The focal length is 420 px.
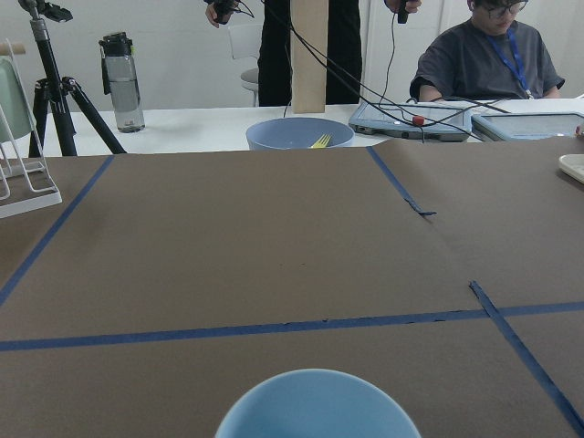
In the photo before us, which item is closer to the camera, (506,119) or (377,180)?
(377,180)

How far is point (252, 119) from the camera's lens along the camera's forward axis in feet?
3.871

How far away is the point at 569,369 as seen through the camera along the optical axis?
0.290m

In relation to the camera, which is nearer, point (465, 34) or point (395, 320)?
point (395, 320)

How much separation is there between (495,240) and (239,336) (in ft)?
0.926

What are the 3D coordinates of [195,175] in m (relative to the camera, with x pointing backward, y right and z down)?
(-0.581, -0.132, -0.063)

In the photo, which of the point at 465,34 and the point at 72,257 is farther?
the point at 465,34

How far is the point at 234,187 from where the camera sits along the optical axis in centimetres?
54.8

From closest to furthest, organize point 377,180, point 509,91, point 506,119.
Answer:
1. point 377,180
2. point 506,119
3. point 509,91

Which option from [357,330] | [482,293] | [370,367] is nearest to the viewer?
[370,367]

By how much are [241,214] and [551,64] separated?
1.658 m

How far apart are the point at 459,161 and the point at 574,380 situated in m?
0.397

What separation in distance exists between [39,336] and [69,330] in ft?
0.068

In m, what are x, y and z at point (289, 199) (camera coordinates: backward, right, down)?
(-0.519, -0.003, -0.027)

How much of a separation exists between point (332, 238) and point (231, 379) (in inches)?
7.73

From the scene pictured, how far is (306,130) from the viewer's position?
84.7 centimetres

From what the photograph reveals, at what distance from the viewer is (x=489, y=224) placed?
1.524 ft

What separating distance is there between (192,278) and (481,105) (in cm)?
113.2

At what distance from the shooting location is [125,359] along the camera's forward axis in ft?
0.978

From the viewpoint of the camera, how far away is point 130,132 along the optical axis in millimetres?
1076

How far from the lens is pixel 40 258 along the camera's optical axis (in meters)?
0.406

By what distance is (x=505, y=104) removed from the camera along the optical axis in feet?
4.297

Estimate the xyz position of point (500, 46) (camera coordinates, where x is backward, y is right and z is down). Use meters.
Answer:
(-1.546, 0.759, -0.641)
